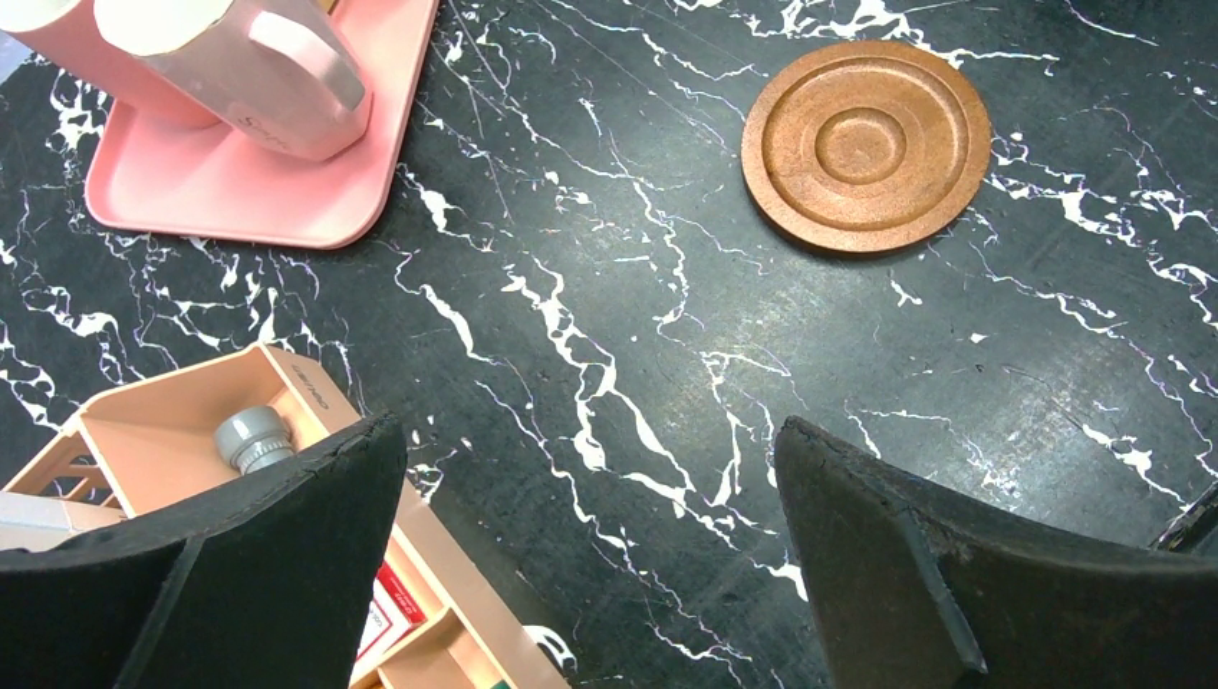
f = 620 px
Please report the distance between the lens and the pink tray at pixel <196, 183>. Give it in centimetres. 38.9
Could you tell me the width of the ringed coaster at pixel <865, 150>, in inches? 4.2
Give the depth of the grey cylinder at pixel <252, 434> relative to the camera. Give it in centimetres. 30.7
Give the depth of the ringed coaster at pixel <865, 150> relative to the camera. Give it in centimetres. 29.0
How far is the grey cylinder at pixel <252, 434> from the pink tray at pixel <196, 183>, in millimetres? 188
